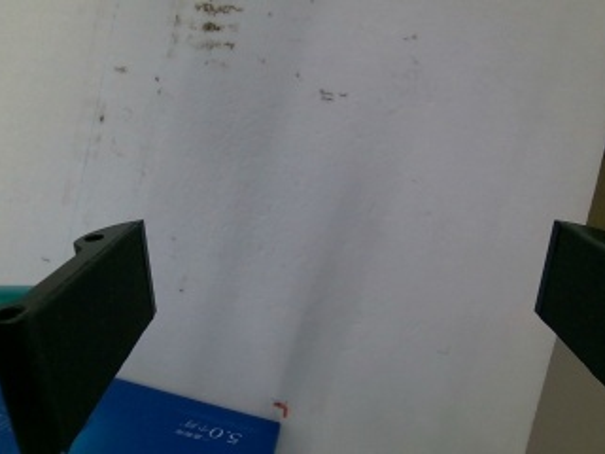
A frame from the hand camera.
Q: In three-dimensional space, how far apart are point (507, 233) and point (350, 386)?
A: approx 5.1 in
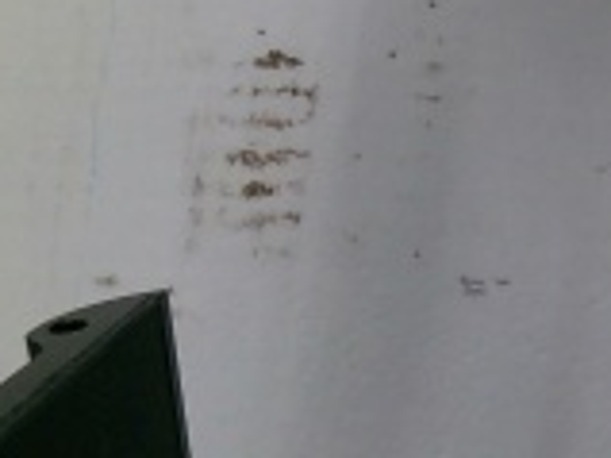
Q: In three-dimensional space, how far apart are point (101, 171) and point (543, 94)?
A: approx 6.1 in
